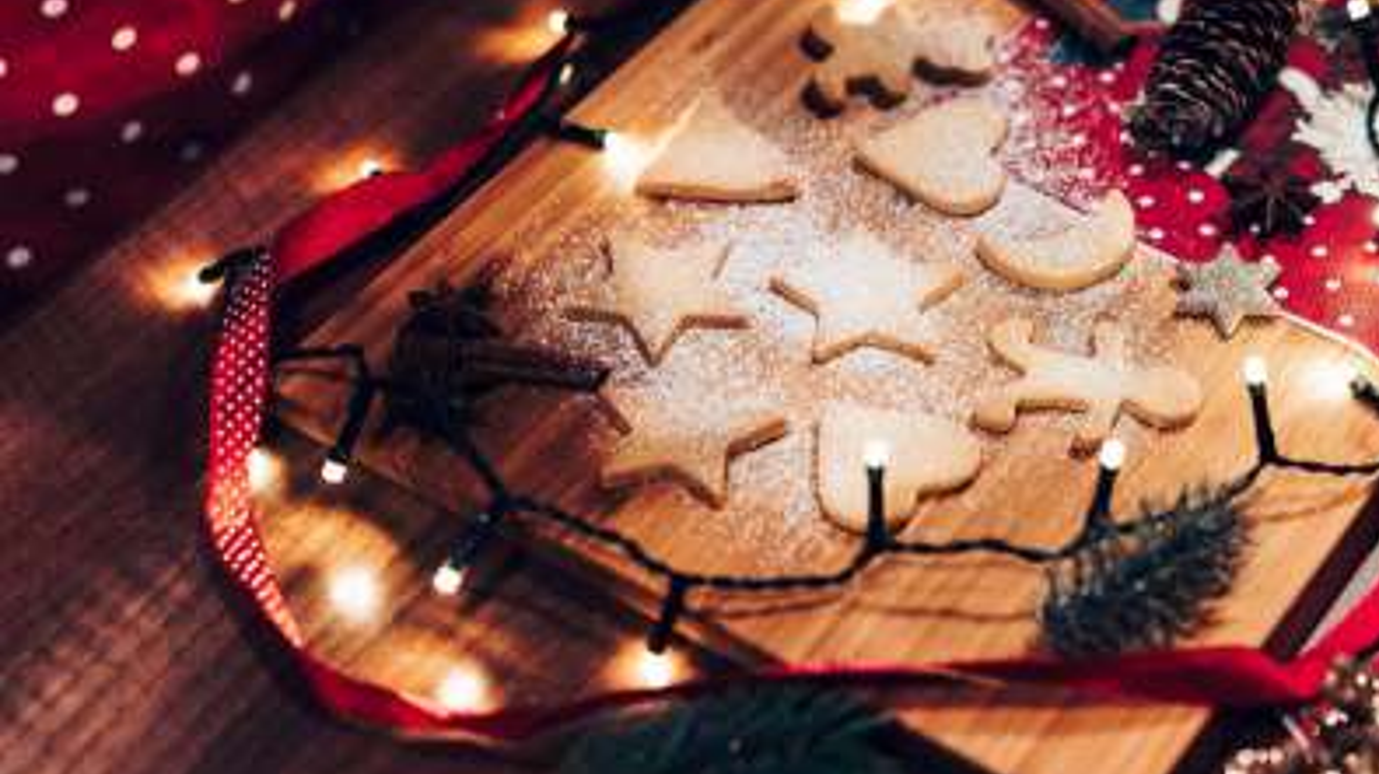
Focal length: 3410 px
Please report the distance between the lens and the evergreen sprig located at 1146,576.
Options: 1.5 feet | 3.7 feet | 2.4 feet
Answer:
3.7 feet
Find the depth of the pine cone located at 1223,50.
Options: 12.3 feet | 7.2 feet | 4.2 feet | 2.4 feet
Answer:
4.2 feet
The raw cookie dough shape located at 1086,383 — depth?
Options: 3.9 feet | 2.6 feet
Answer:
3.9 feet
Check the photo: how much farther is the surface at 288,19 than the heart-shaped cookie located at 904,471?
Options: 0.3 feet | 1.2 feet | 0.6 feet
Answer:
0.6 feet
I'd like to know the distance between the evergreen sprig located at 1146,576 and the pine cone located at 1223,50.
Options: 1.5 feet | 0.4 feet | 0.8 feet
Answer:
0.8 feet
